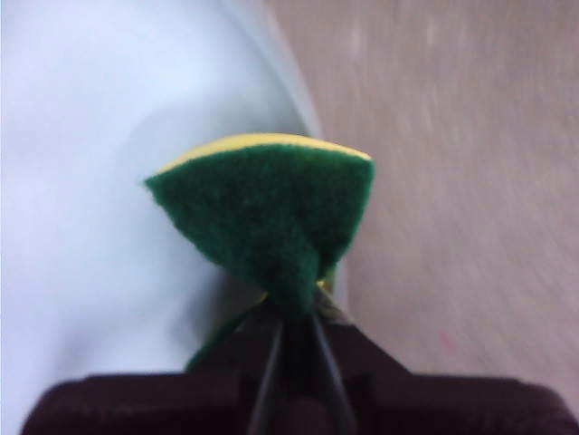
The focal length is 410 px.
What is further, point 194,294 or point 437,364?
point 437,364

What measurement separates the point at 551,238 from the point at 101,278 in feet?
1.261

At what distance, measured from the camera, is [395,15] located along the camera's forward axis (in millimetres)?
395

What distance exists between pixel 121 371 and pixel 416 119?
0.305 metres

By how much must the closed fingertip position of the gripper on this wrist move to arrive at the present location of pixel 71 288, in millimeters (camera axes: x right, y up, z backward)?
(-124, -14, -92)

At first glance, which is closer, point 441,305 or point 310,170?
point 310,170

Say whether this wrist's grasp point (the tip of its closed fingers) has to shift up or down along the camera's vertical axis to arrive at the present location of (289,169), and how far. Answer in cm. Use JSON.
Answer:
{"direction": "up", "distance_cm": 3.9}

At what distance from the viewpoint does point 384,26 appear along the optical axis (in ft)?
1.266

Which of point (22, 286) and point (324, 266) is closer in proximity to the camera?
point (324, 266)

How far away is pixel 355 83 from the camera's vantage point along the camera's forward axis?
35.7 cm

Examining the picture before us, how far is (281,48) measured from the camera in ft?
1.112

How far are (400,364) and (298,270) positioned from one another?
34 mm

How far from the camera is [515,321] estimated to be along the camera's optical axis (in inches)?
13.65

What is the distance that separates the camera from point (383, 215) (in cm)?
33.1

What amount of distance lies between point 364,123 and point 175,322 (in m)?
0.220

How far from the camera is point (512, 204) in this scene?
383 millimetres

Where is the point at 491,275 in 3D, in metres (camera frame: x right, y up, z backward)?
(0.167, -0.050, -0.352)

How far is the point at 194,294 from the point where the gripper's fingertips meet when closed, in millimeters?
132

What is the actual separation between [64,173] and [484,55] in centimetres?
40.5

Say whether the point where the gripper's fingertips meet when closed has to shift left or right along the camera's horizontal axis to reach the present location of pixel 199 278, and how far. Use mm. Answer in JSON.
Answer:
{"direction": "left", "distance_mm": 60}

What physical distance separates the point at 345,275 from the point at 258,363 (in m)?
0.226

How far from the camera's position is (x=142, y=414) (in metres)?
0.053

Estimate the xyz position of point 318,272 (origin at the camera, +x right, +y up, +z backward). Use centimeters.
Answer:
(0.6, -1.6, -11.5)

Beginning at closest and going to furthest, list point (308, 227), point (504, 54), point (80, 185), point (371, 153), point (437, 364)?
point (308, 227) < point (80, 185) < point (437, 364) < point (371, 153) < point (504, 54)

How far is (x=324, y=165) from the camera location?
11.3 cm

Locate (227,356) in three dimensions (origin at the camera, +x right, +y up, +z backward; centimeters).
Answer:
(-1.5, -3.0, -8.7)

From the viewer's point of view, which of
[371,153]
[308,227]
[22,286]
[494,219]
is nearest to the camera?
[308,227]
